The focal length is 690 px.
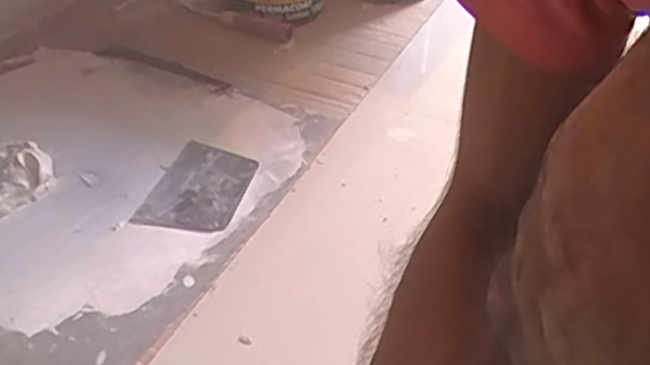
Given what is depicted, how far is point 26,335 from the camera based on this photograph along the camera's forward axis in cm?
61.1

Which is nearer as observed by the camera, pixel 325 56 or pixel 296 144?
pixel 296 144

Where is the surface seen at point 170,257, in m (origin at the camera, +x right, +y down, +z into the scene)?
(-0.153, 0.075, 0.682)

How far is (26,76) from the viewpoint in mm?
912

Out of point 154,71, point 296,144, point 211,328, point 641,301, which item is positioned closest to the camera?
point 641,301

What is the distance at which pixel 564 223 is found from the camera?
0.591ft

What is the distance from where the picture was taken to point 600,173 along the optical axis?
0.553 feet

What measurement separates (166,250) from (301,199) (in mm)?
159

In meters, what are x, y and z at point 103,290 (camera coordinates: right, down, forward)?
(-0.208, 0.102, 0.647)

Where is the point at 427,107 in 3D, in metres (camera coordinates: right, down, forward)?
(0.133, -0.098, 0.892)

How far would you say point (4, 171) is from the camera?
0.731 m

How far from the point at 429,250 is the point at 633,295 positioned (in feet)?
0.718

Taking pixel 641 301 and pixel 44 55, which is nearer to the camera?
pixel 641 301

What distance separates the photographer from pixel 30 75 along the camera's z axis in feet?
3.002

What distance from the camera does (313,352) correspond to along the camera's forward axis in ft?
2.019

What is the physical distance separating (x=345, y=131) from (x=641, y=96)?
69.0cm

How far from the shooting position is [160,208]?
0.733 metres

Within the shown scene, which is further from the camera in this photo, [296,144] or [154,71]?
[154,71]

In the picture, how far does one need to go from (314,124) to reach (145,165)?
212mm

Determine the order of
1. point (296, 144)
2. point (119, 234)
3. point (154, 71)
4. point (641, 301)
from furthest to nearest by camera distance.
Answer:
1. point (154, 71)
2. point (296, 144)
3. point (119, 234)
4. point (641, 301)

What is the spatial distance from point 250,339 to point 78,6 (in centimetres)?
72.1

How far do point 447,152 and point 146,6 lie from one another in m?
0.531

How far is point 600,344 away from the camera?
0.565 ft
